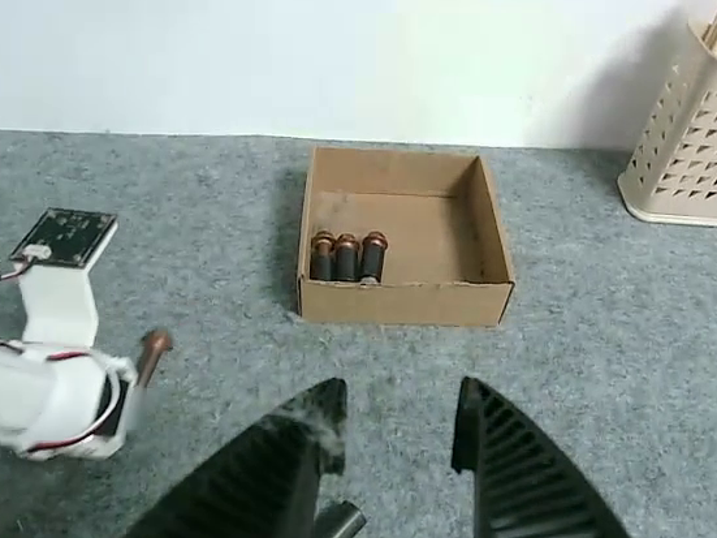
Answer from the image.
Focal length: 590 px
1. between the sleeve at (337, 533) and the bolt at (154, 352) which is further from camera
The bolt is farther.
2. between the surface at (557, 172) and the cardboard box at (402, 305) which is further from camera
The surface at (557, 172) is farther.
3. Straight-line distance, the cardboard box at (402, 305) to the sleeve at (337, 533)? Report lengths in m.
Estimated: 0.164 metres.
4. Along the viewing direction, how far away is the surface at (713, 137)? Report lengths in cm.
Around 48.9 centimetres.
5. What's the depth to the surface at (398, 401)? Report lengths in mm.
Maybe 391 millimetres.
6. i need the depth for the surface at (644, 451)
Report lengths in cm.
That's 37.7 centimetres.
